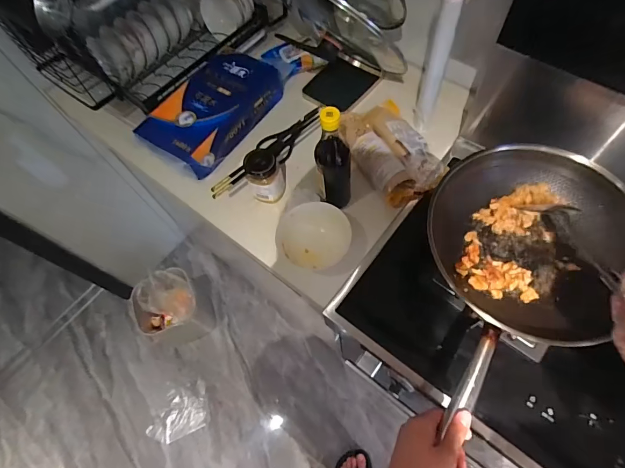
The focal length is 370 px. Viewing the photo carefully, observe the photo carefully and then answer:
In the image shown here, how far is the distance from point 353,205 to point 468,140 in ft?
0.976

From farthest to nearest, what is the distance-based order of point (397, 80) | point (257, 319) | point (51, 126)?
point (257, 319)
point (51, 126)
point (397, 80)

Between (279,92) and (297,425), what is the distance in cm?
114.3

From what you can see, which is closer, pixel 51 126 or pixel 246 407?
pixel 51 126

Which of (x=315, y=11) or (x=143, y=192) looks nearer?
(x=315, y=11)

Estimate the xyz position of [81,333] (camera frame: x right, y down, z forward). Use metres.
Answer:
(-0.920, 0.398, 1.499)

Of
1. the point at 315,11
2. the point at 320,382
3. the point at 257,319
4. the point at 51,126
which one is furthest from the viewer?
the point at 257,319

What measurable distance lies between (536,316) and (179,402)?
133.3 centimetres

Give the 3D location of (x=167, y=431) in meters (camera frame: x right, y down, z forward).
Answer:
(-0.545, 0.748, 1.410)

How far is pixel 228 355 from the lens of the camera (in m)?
1.472

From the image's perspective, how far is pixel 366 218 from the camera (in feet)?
2.477

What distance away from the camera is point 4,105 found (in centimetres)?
99.3

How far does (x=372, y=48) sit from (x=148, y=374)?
1389mm

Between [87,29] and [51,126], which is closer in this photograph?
[87,29]

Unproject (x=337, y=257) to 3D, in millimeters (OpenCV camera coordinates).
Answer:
(48, 44, 683)

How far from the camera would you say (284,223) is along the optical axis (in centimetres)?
70.4

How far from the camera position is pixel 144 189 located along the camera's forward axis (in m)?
1.442

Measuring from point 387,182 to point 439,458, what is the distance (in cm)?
47.7

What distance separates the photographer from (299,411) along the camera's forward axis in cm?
134.6

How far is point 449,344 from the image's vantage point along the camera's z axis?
0.641 m

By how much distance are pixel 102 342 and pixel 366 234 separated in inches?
50.93

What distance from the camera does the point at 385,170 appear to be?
2.371ft

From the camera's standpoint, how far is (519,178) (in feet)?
2.124
